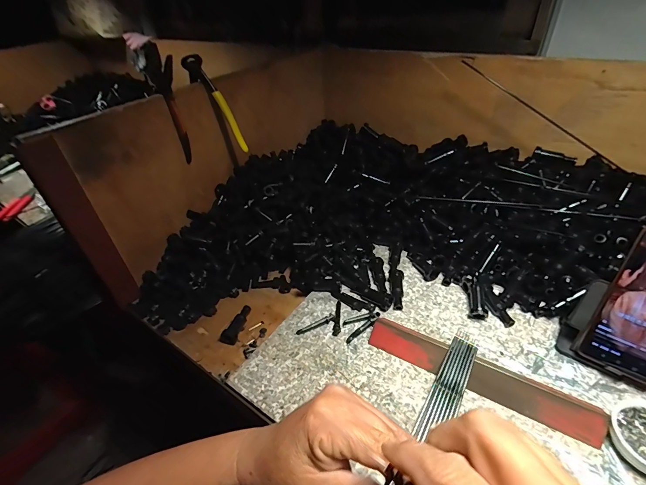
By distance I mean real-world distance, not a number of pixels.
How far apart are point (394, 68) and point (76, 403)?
4.452ft

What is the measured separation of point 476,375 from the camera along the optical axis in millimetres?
396

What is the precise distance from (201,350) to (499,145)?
0.643m

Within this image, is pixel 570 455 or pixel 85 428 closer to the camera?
pixel 570 455

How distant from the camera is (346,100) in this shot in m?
0.801

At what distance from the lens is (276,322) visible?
0.534 m

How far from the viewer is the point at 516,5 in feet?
2.094

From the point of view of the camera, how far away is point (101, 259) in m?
0.513

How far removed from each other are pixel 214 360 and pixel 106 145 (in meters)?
0.339

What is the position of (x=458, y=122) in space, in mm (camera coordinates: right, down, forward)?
(272, -241, 676)

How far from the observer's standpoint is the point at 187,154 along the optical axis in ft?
1.845

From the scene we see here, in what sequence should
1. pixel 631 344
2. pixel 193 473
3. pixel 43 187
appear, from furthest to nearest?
pixel 43 187 → pixel 631 344 → pixel 193 473

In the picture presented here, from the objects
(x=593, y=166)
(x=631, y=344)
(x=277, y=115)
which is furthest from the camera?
(x=277, y=115)

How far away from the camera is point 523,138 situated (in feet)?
2.025

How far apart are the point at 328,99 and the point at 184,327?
61.8 centimetres

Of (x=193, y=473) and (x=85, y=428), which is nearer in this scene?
(x=193, y=473)

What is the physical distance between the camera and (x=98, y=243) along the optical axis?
0.496m

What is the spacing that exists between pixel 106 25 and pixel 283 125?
0.890 meters

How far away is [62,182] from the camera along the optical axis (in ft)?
1.453

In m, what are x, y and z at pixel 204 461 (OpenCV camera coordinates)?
(-0.082, 0.151, 0.232)

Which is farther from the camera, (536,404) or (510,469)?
(536,404)

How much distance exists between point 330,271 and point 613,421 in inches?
15.11

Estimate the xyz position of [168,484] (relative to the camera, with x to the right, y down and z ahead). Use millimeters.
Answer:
(-105, 164, 229)
